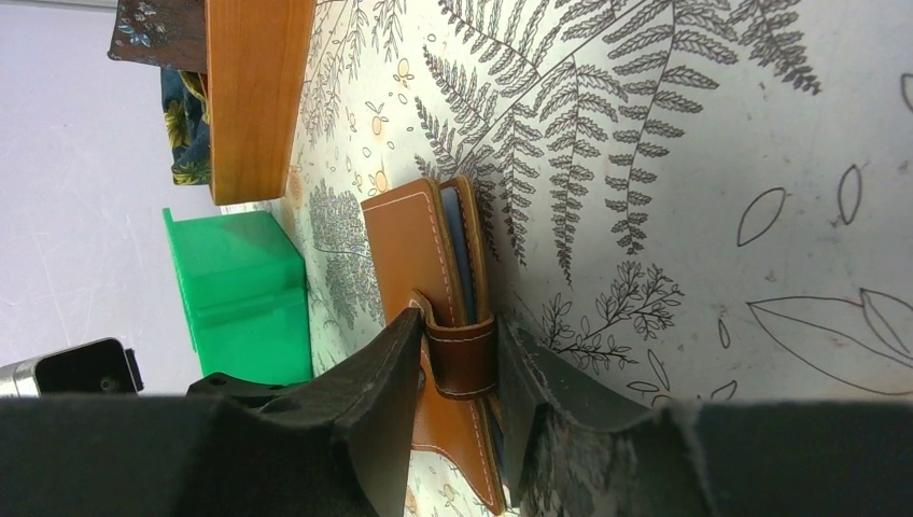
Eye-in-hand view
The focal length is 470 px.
To be level with the wallet, the gripper must still advance 0.7 in.
The TCP must translate sideways to align with the wallet, by 0.4 in to the left.
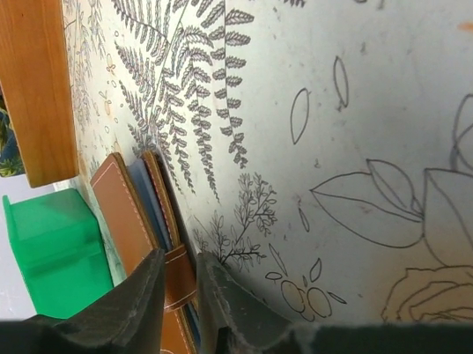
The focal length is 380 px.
To be level with the wallet, the gripper must still advance 1.2 in.
The TCP must translate sideways to align with the wallet, by 0.9 in to the left.
